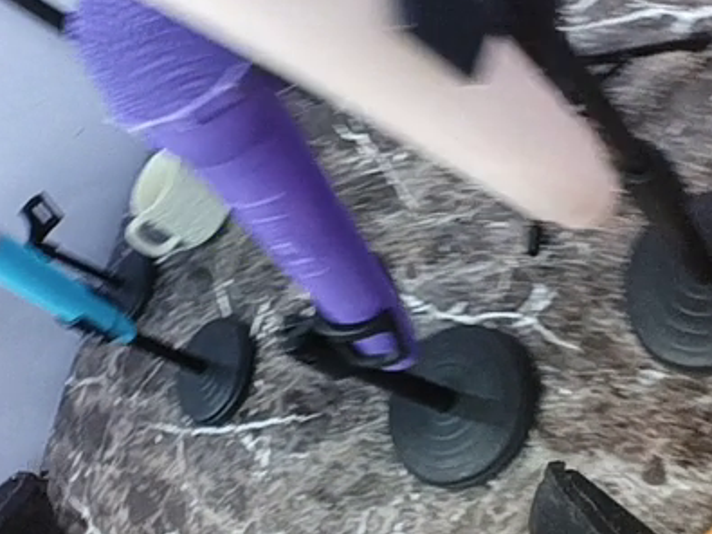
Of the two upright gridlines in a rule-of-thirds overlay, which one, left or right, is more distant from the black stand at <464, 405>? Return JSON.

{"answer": "left"}

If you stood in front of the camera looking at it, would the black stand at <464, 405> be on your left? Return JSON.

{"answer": "yes"}

